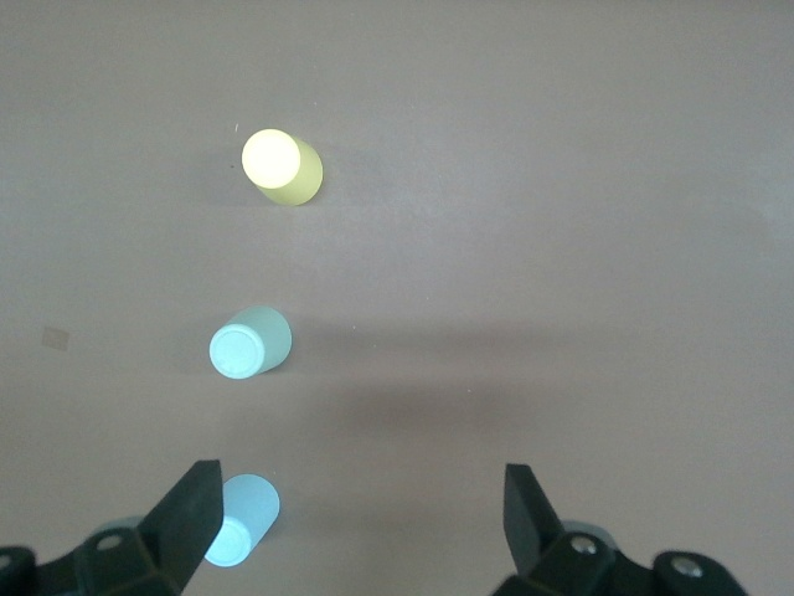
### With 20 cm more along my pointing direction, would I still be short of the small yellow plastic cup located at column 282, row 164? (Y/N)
Y

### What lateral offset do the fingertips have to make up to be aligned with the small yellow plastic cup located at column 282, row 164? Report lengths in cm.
Left by 10.0 cm

